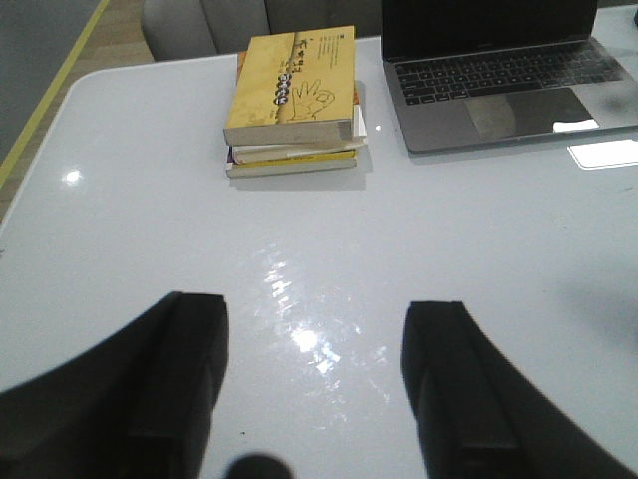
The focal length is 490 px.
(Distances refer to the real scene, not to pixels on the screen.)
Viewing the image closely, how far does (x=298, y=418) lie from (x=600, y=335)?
255mm

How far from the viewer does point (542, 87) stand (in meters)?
0.629

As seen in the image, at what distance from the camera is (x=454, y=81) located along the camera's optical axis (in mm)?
658

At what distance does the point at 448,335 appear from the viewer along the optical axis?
9.7cm

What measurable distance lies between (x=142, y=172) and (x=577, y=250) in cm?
49.1

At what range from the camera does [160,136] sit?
0.654m

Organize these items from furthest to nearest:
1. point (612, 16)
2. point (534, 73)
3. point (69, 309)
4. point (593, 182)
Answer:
point (612, 16), point (534, 73), point (593, 182), point (69, 309)

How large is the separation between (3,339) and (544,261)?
1.665ft

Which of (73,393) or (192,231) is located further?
(192,231)

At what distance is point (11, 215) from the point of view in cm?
57.3

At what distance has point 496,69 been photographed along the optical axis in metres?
0.667

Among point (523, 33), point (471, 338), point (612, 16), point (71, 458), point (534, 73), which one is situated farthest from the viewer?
point (612, 16)

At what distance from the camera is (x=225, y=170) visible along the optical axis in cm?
59.3

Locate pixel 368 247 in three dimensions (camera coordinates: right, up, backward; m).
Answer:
(0.049, -0.031, -0.489)

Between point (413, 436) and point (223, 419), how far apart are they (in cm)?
14.6

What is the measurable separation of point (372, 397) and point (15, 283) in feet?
1.236

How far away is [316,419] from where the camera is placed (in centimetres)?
37.9

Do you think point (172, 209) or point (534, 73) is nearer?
point (172, 209)

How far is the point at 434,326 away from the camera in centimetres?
10.0

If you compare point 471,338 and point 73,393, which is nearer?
point 73,393

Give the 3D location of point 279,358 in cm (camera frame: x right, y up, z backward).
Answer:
(-3.4, -12.0, -41.7)

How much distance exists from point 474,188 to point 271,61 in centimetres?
30.3

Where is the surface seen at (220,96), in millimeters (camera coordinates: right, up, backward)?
(-143, 174, -707)
